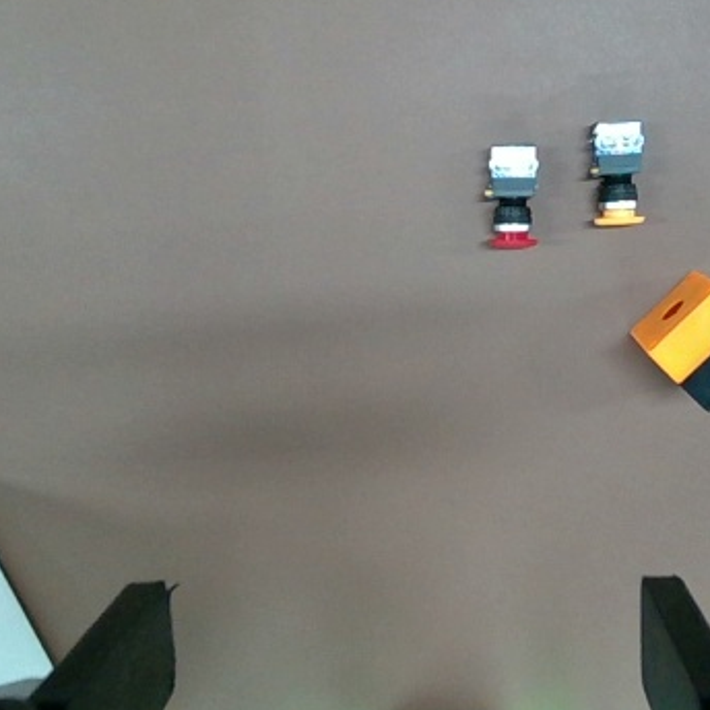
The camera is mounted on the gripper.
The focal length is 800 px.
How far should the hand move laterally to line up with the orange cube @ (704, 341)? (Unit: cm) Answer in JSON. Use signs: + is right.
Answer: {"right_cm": 19.0}
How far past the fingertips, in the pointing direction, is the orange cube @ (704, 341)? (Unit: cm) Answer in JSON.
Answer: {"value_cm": 40.5}
